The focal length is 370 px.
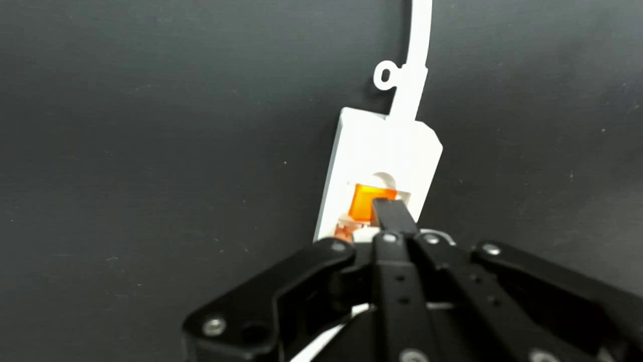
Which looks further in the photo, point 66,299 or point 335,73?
point 66,299

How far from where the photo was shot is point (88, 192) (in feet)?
0.762

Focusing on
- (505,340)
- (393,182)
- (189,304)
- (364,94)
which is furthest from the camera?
(189,304)

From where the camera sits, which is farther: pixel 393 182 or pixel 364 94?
pixel 364 94

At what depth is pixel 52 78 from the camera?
0.202 meters

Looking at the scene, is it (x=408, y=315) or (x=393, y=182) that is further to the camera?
(x=393, y=182)

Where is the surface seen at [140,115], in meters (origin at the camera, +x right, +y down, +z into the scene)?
(-0.104, -0.038, 0.210)

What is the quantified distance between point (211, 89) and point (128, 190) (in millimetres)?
87

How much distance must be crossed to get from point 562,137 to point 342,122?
0.425 ft

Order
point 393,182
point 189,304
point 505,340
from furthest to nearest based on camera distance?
point 189,304
point 393,182
point 505,340

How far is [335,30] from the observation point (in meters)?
0.188

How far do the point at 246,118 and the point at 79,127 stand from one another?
0.098 m

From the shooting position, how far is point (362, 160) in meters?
0.173

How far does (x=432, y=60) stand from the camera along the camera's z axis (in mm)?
193

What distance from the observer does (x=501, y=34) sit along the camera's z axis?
7.37 inches

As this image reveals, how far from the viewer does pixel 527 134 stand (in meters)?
0.209

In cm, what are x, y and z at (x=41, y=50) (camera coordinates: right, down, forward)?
(-14.9, -7.1, 19.6)

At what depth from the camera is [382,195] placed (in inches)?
7.19

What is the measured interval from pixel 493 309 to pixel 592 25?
174 millimetres

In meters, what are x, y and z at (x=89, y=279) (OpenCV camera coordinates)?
(-0.166, 0.068, 0.262)

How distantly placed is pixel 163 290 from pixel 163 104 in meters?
0.136

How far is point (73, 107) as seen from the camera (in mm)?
209

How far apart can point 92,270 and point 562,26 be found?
32.3cm
